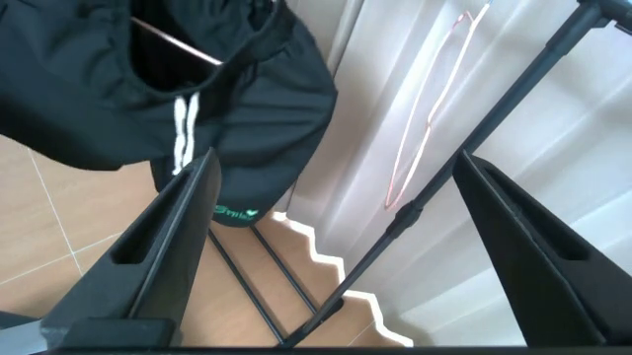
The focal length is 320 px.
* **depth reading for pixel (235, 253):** 1257 mm.
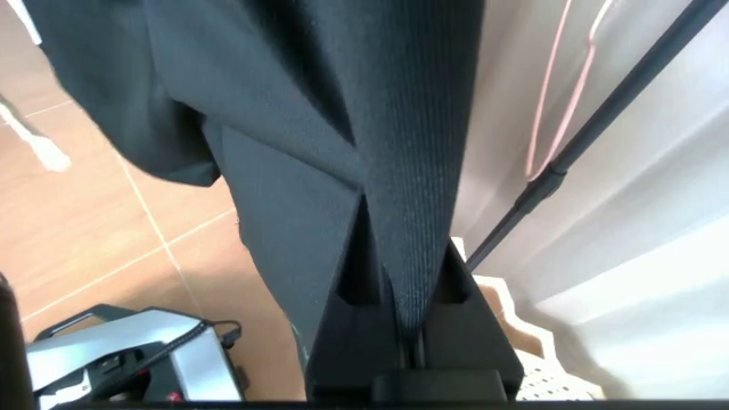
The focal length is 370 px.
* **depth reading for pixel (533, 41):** 700 mm.
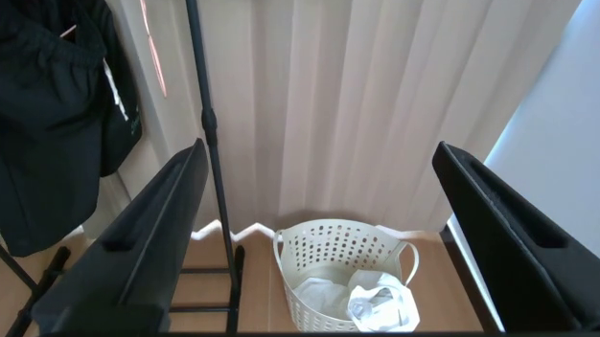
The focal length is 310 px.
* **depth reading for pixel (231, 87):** 946 mm.
